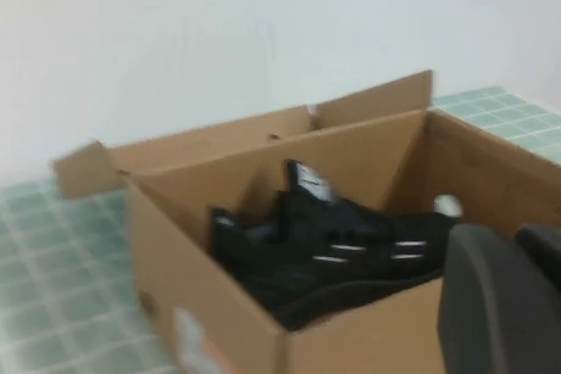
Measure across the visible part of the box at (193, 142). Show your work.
Real span ≈ 37.6 cm
Endpoints: (56, 178), (431, 80)
Span in pixels = sqrt((431 - 56)^2 + (178 - 80)^2) = 388 px
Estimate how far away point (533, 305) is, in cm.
8.5
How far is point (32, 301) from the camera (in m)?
0.62
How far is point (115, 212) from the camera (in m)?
0.75
